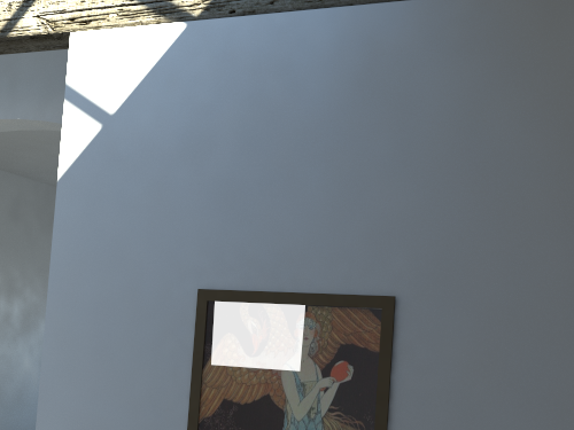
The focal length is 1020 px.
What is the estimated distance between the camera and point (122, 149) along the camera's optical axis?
388 cm

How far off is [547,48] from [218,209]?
4.06 feet

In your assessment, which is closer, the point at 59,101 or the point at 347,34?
the point at 347,34

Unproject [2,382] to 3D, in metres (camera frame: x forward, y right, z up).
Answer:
(9.33, -2.65, -1.56)

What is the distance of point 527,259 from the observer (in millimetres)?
3200

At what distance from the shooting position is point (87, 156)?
3.94 meters

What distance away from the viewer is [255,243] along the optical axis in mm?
3587

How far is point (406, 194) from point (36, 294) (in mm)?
7052

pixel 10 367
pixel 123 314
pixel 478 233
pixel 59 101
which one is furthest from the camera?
pixel 10 367

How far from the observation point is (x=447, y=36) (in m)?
3.43

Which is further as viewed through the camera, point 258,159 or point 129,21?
point 129,21

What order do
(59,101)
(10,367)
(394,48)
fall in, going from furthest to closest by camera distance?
(10,367) > (59,101) > (394,48)

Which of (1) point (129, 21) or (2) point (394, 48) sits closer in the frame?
(2) point (394, 48)

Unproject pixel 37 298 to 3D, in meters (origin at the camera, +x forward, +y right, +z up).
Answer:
(9.81, -2.44, -0.82)

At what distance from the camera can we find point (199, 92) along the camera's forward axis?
3.78m

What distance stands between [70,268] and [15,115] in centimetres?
213

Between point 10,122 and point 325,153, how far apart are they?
289 centimetres

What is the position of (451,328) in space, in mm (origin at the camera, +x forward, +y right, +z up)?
(3258, 526, -364)

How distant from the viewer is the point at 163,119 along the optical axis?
3825 millimetres

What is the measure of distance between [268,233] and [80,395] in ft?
3.15

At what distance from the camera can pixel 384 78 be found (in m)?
3.50

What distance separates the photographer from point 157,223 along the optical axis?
12.3 ft

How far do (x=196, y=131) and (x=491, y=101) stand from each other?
1.08 m
